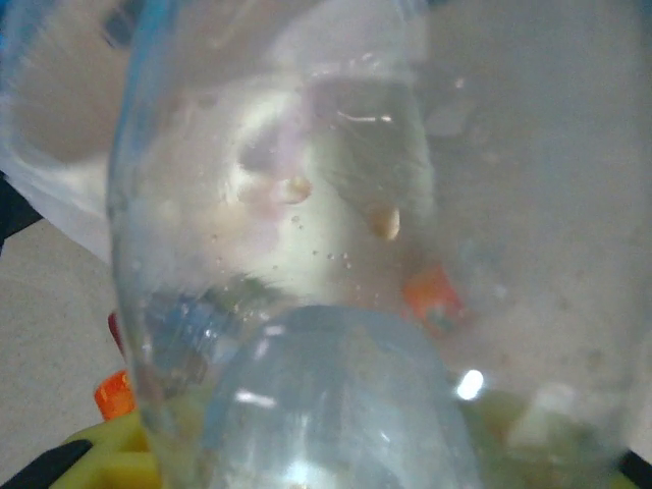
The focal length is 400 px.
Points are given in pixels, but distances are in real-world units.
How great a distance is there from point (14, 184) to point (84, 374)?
43.1 centimetres

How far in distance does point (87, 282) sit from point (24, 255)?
22.4 cm

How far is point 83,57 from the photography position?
12.42 inches

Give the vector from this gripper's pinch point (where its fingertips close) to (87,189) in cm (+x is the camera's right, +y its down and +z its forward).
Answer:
(-11.4, -6.2, 9.2)

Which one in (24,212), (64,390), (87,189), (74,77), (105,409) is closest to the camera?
(87,189)

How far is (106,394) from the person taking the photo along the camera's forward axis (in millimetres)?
440

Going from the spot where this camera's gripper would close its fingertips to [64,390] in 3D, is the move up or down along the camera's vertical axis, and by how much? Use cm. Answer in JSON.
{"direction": "down", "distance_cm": 16.6}

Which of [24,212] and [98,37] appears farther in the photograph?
[24,212]

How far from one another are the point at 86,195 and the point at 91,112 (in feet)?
0.564

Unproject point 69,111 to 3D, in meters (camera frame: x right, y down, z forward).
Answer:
(-0.195, -0.103, 0.298)

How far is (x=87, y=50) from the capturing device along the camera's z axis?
31.8cm

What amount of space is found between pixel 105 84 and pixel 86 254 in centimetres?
43.0

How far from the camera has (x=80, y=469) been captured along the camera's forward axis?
2.21 inches

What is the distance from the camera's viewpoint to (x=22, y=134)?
0.247 meters

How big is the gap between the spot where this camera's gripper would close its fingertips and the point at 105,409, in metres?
0.445

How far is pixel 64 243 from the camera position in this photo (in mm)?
708

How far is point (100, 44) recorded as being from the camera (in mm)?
325

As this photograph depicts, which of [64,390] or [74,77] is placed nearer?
[74,77]

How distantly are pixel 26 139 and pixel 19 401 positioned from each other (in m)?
0.527

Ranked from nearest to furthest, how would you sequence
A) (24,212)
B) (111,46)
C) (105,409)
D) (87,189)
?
(87,189), (111,46), (105,409), (24,212)

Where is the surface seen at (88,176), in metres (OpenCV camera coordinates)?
(-0.110, -0.033, 0.182)

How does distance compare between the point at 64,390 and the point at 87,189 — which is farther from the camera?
the point at 64,390

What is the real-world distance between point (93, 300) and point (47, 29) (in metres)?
0.429

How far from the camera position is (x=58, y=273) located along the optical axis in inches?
26.72

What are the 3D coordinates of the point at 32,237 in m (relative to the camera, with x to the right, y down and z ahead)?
(-0.572, -0.021, 0.764)

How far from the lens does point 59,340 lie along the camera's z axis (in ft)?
1.992
